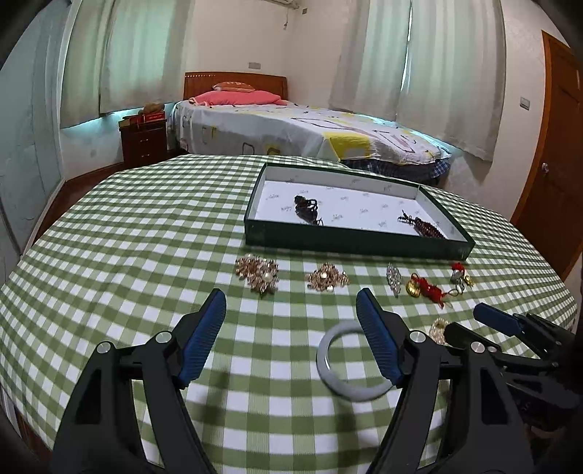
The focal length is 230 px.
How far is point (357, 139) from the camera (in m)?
0.678
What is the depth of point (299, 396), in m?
0.125
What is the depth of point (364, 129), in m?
0.981
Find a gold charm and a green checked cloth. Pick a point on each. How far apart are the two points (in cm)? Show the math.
Gold charm: at (327, 277), depth ~ 21.8 cm
Green checked cloth: at (138, 254), depth ~ 21.6 cm
Gap across the image ~ 21.3 cm
Depth gap = 21.8 - 21.6 = 0.2 cm
Distance = sqrt(gap across the image**2 + depth gap**2) = sqrt(21.3**2 + 0.2**2) = 21.3 cm
